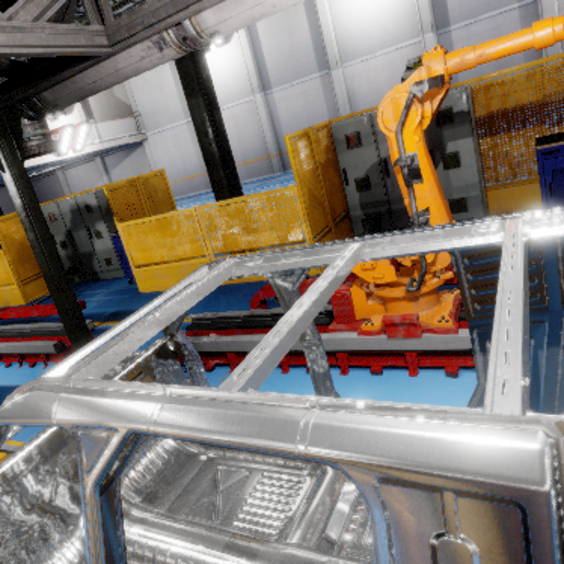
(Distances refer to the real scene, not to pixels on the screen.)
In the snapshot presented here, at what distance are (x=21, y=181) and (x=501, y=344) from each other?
16.8ft

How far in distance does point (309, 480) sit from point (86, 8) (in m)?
4.01

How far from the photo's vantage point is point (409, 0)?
20253 millimetres

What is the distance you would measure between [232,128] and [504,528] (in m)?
26.1

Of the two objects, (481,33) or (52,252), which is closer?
(52,252)

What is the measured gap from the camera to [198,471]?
3.36 metres

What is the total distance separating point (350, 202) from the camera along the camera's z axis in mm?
8673

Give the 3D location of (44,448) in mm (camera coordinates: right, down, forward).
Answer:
(-1344, 940, 2579)

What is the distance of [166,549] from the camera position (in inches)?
103

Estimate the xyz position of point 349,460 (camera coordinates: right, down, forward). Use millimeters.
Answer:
(123, 346, 960)

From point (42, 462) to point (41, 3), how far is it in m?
3.18

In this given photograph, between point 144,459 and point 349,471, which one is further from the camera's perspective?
point 144,459

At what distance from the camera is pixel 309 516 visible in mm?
2694

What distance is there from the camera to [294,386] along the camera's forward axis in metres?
4.83

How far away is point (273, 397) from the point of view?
1.13 meters

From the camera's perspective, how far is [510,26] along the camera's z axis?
19.4m

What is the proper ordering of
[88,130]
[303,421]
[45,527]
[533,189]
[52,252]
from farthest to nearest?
[88,130], [533,189], [52,252], [45,527], [303,421]

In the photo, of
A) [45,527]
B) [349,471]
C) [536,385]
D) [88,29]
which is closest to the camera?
[349,471]

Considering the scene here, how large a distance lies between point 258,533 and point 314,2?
2317cm

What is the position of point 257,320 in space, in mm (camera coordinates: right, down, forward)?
(-344, 481, 6024)

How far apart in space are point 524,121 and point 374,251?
698 cm

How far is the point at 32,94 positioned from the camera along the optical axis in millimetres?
4470

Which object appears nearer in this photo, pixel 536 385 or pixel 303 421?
pixel 303 421
